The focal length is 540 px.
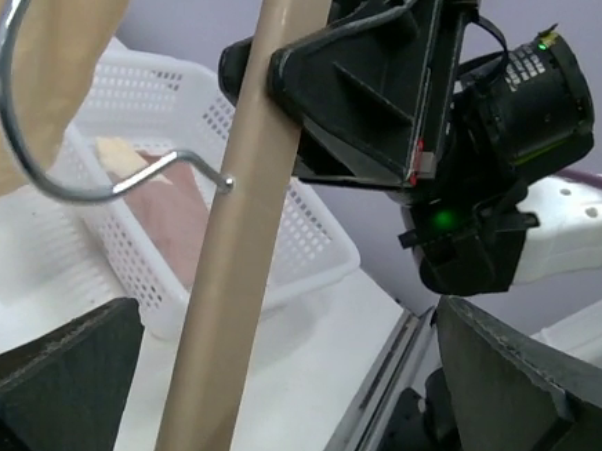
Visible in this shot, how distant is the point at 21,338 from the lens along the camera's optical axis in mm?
416

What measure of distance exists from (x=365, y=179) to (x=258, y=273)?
2.81 inches

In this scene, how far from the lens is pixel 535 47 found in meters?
0.27

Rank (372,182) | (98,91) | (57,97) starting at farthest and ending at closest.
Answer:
(98,91) → (57,97) → (372,182)

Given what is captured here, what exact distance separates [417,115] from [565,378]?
15.0 centimetres

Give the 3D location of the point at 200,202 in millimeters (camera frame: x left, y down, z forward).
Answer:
(122, -28, 665)

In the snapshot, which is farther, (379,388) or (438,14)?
(379,388)

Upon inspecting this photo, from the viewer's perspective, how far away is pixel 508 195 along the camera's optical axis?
1.004ft

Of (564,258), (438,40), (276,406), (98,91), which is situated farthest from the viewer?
(98,91)

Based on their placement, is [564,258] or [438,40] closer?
[438,40]

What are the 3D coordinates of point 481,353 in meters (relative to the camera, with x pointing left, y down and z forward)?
(-0.038, 0.027, 0.111)

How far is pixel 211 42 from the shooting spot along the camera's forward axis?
847 mm

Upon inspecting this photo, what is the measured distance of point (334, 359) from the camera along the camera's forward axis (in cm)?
63.5

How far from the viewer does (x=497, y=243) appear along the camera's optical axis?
326 millimetres

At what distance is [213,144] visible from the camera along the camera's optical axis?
28.00 inches

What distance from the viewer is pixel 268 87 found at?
161 millimetres

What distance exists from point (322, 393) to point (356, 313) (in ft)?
0.53

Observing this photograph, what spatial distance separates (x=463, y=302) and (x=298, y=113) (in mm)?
76

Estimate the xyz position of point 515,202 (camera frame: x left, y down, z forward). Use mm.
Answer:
(-126, -14, 315)

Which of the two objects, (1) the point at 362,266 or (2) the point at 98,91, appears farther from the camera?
(1) the point at 362,266

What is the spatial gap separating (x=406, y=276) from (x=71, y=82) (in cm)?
60.9

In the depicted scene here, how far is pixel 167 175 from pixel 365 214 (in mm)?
315

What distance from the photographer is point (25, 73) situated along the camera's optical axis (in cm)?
29.8
